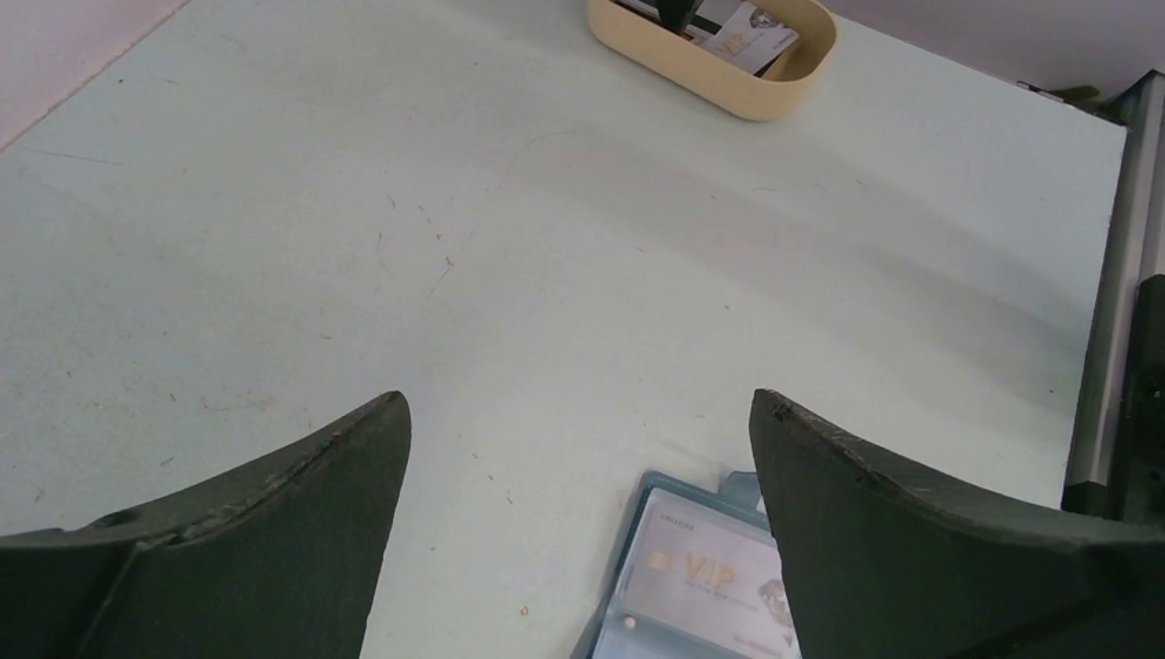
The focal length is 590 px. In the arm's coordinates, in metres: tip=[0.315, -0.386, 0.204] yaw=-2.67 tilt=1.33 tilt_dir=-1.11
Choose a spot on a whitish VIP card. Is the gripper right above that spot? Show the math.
Whitish VIP card: pixel (701, 582)
Going straight down, the gripper lands at: (565, 515)
Offset right in the picture: about 0.069 m
Offset up in the picture: about -0.035 m
Picture right, in the arm's axes = (cos(yaw), sin(yaw)) = (cos(-2.67), sin(-2.67)) = (-0.891, -0.454)
Picture up, in the arm's axes = (-sin(yaw), cos(yaw)) = (0.454, -0.891)
Move = offset right * picture right + offset up * picture up = 0.069 * (-0.891, -0.454) + (-0.035) * (0.454, -0.891) = (-0.077, 0.000) m
Target = tip + move = (0.315, -0.386) + (-0.077, 0.000) = (0.238, -0.386) m
Distance to move = sqrt((-0.077)^2 + 0.000^2) = 0.077 m
Lined up (within 0.02 m)? 0.077 >= 0.02, so no
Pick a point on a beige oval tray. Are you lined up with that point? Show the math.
Beige oval tray: pixel (763, 99)
Going straight down, the gripper lands at: (565, 515)
Offset right in the picture: about 0.137 m
Offset up in the picture: about 0.282 m
Picture right, in the arm's axes = (cos(yaw), sin(yaw)) = (cos(-2.67), sin(-2.67)) = (-0.891, -0.454)
Picture up, in the arm's axes = (-sin(yaw), cos(yaw)) = (0.454, -0.891)
Move = offset right * picture right + offset up * picture up = 0.137 * (-0.891, -0.454) + 0.282 * (0.454, -0.891) = (0.006, -0.313) m
Target = tip + move = (0.315, -0.386) + (0.006, -0.313) = (0.321, -0.699) m
Distance to move = sqrt(0.006^2 + (-0.313)^2) = 0.313 m
Lined up (within 0.02 m)? 0.313 >= 0.02, so no
